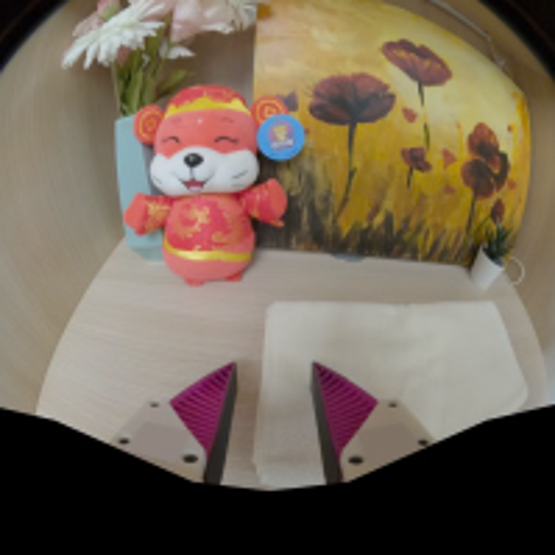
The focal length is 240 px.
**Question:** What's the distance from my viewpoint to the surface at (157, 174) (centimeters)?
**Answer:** It's roughly 19.2 cm from the lens.

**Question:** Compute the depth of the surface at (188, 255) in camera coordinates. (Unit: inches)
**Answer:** Its depth is about 9.3 in.

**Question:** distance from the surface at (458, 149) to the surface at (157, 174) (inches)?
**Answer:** 14.4 in or so.

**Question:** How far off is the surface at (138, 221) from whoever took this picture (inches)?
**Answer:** It's about 8.7 in away.

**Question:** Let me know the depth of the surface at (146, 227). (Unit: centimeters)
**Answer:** I'd estimate 23.0 cm.

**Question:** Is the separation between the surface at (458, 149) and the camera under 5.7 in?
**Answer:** Nope.

